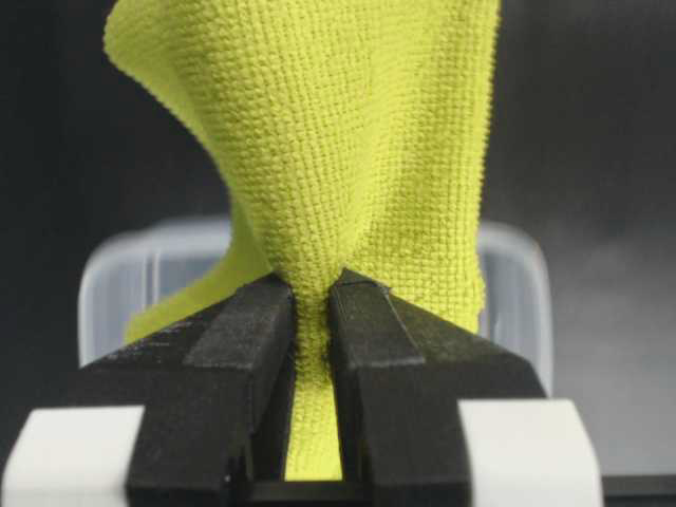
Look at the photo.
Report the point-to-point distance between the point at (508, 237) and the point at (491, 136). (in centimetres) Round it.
approximately 5 cm
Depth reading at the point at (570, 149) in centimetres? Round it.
approximately 32 cm
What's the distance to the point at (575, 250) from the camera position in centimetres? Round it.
approximately 33 cm
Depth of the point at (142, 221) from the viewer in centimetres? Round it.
approximately 32 cm
